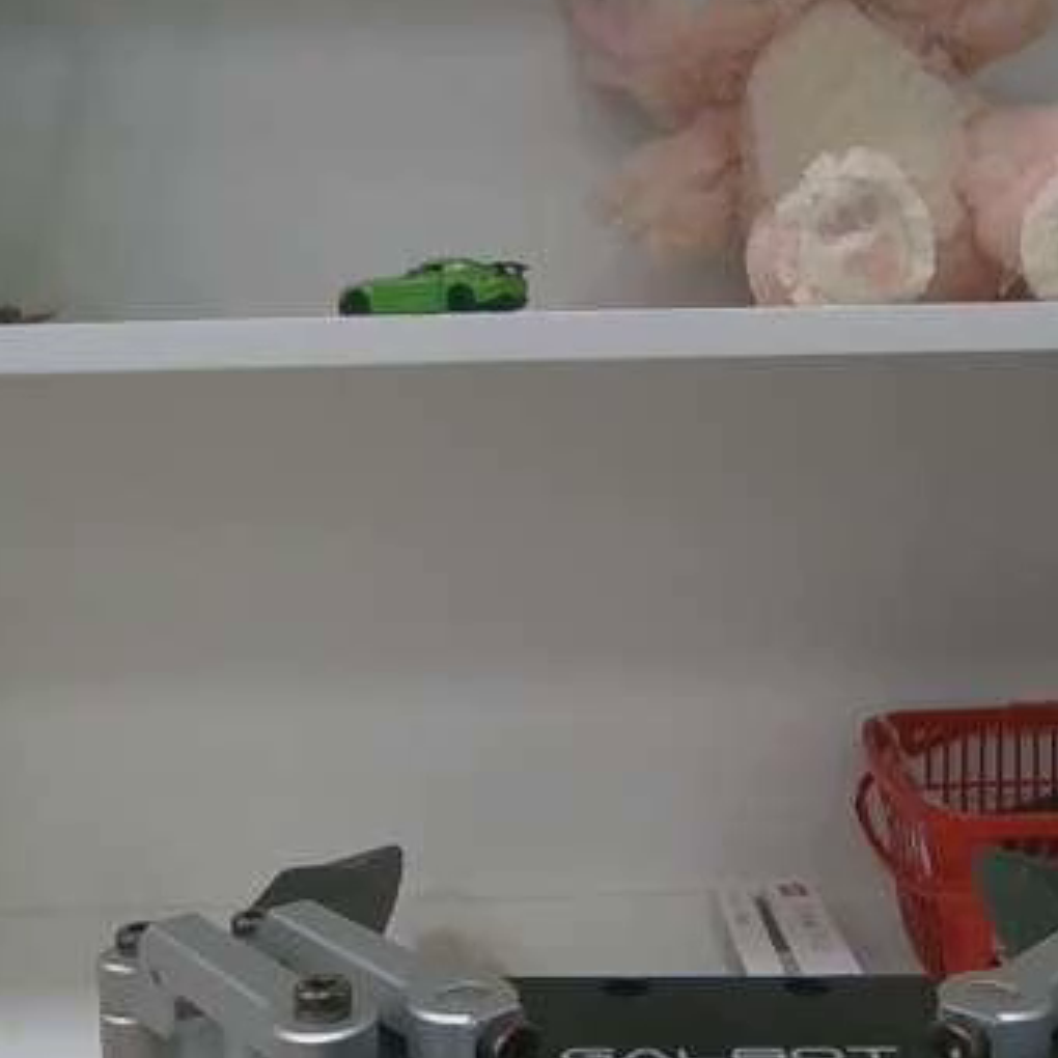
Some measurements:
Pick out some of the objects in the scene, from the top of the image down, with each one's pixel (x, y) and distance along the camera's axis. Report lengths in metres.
- green toy car: [440, 284]; 0.502 m
- white box: [776, 928]; 0.661 m

